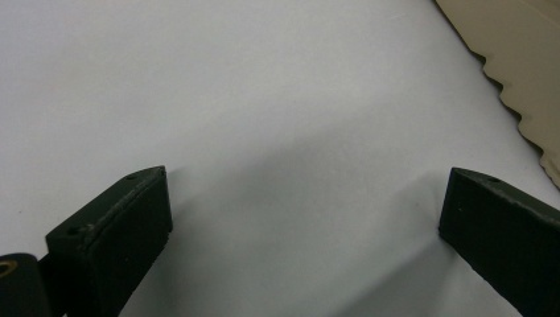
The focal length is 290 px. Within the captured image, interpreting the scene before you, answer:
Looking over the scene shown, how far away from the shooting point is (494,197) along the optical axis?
78 mm

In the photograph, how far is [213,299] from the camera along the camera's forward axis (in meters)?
0.110

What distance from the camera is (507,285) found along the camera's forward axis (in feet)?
0.248

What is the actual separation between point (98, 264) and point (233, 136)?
85mm

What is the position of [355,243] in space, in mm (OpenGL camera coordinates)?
(32, -35, -119)

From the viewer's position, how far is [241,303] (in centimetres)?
11.0

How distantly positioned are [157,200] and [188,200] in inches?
1.52

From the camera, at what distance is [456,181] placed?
3.57 inches

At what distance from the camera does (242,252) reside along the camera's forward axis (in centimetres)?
11.7

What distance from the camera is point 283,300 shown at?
0.362 ft

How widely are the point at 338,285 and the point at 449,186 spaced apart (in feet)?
0.183

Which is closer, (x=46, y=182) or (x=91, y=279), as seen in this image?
(x=91, y=279)

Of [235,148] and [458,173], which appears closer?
[458,173]

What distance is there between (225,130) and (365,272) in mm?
88

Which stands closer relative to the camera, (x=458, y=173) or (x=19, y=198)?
(x=458, y=173)

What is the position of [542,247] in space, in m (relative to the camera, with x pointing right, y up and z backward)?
(0.061, -0.021, -0.066)

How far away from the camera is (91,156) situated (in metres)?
0.131

